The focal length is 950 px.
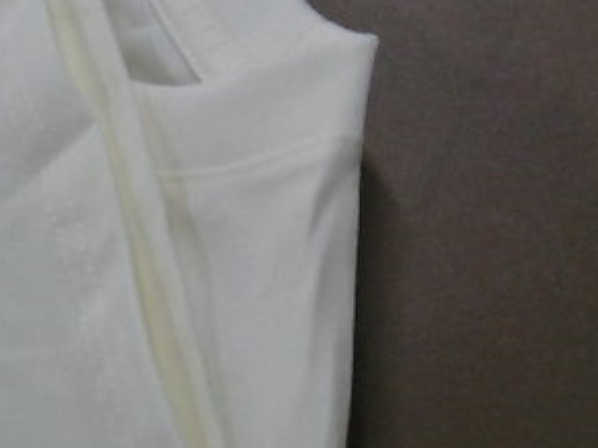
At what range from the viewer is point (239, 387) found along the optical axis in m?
0.19

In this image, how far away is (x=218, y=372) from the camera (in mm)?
196

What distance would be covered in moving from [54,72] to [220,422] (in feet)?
0.33

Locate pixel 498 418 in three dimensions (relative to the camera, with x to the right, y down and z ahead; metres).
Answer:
(0.042, 0.042, 0.206)

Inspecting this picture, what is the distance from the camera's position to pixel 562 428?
0.20 meters

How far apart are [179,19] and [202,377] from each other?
3.55 inches

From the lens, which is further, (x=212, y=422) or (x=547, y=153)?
(x=547, y=153)

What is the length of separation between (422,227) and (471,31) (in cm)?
4.6

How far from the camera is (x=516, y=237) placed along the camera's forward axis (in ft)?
0.70

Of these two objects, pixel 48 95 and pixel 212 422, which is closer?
pixel 212 422

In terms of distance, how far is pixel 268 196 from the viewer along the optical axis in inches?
8.43

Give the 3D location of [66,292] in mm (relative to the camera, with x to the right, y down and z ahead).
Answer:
(-55, 16, 220)

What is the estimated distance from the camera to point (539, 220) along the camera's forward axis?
21.4cm

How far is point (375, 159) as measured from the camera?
221mm

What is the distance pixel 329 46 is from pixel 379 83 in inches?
0.56

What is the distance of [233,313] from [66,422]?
4.8 cm

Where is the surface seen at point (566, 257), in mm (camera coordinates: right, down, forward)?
(57, 8, 212)

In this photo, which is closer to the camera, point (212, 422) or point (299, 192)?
point (212, 422)

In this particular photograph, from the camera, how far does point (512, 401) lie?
20.7 cm

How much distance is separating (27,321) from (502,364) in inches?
4.29

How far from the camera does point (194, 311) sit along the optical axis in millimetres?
204
